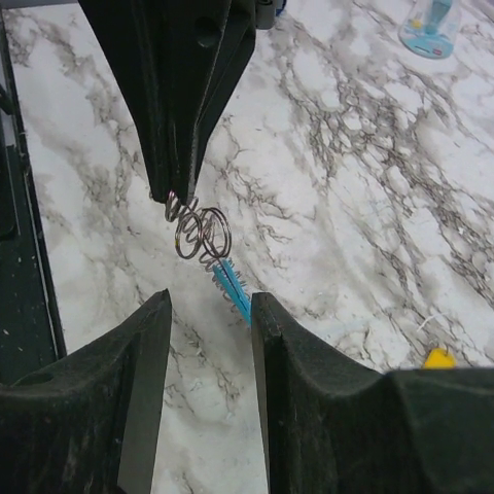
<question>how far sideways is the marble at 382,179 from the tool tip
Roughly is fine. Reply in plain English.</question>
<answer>The left/right gap between the gripper fingers and the marble at 382,179 measures 18 cm right.</answer>
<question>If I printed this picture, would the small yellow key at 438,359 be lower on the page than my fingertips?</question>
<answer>Yes.</answer>
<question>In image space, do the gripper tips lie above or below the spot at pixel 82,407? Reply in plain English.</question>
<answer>The gripper tips appear above the spot at pixel 82,407 in the image.</answer>
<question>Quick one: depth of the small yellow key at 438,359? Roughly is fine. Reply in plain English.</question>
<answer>In this image, the depth of the small yellow key at 438,359 is roughly 34 cm.</answer>
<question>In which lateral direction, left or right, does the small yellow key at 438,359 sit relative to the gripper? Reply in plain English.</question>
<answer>Compared with the jaws, the small yellow key at 438,359 is off to the right.</answer>
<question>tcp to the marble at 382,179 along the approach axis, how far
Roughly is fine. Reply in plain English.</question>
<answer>Along where the gripper points, the separation between its tips and the marble at 382,179 is 26 cm.</answer>
